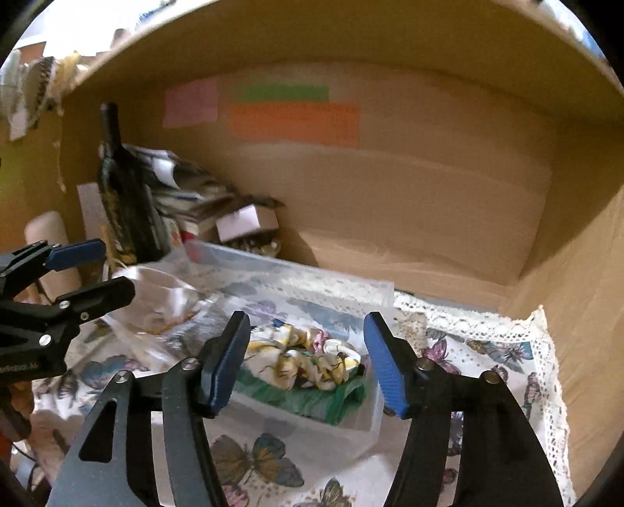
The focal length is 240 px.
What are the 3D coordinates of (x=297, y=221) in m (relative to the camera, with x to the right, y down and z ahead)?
(-0.014, -0.061, 0.389)

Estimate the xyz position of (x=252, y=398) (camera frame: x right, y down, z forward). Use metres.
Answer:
(-0.034, 0.087, 0.130)

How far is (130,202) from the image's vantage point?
0.875ft

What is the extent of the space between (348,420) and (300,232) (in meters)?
0.31

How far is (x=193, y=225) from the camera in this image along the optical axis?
32.2 centimetres

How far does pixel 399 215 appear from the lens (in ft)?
1.08

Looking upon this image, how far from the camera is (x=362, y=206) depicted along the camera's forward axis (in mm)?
343

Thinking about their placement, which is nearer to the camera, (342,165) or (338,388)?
(338,388)

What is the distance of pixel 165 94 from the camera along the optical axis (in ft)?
1.11

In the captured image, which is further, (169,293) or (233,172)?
(233,172)

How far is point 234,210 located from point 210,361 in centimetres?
28.9

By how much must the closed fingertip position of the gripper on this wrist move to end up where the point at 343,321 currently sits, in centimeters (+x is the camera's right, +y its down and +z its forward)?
(4.4, 3.9, 15.7)

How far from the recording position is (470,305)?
0.32 m

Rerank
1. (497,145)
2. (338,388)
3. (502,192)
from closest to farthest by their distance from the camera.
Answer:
(338,388) < (497,145) < (502,192)

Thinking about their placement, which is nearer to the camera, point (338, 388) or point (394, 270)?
point (338, 388)

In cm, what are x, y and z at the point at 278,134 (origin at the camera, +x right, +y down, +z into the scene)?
(-4.2, -18.8, 32.9)

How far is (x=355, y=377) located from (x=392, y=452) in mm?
94

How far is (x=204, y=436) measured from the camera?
0.156 ft

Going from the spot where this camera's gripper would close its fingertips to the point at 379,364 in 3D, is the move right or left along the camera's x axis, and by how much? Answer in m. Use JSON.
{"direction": "right", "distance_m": 0.029}

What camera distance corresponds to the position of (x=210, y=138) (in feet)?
1.19

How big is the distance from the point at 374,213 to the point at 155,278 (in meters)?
0.30

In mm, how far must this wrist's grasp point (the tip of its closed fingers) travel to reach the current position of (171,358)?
107

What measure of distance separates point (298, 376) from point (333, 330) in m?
0.14

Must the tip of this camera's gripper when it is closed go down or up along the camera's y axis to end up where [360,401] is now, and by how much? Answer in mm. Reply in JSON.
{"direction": "down", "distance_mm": 57}

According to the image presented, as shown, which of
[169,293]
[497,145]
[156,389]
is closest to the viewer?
[156,389]

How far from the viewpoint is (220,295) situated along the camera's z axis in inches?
12.38

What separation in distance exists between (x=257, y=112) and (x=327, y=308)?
12.12 inches
